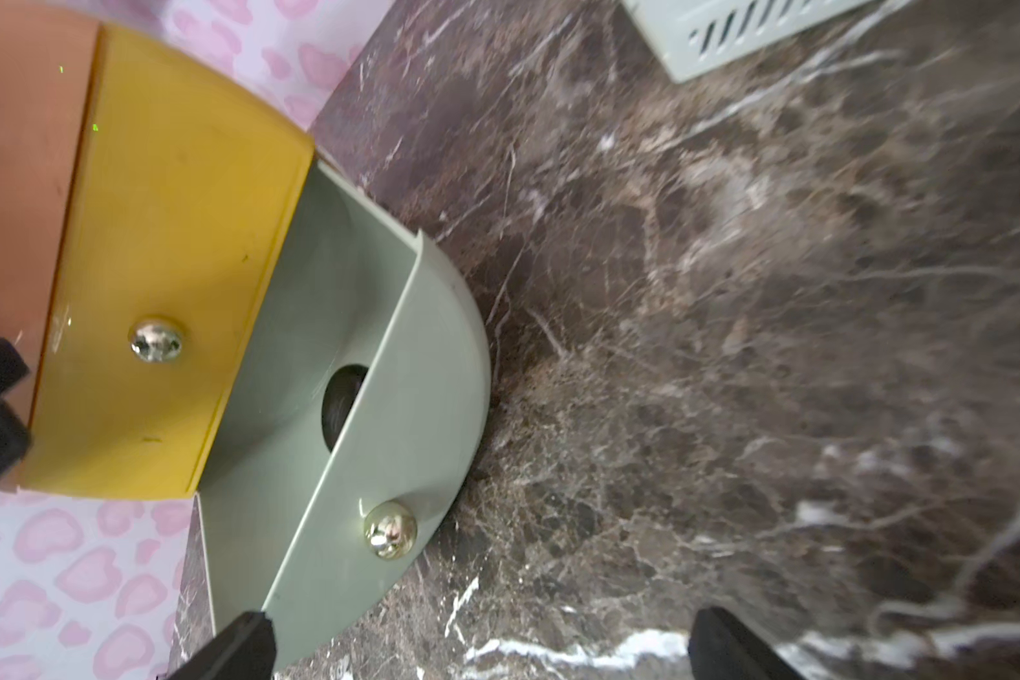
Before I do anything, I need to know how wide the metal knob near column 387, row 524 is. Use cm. 2.1 cm
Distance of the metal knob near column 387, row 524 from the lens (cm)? 18.2 cm.
